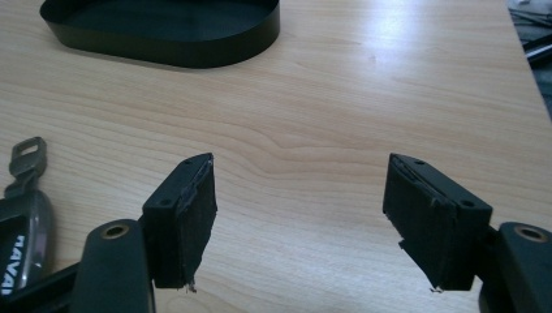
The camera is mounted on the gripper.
Query: Which is at less depth: the surface at (218,22) or the surface at (29,257)?
Result: the surface at (29,257)
Query: What's the range from the camera to the surface at (496,243)?
Result: 63 millimetres
Query: Which is nearest the camera out of the surface at (211,52) and the surface at (418,120)?
Result: the surface at (418,120)
Query: What distance separates the surface at (26,155) from the camera?
Result: 211 millimetres
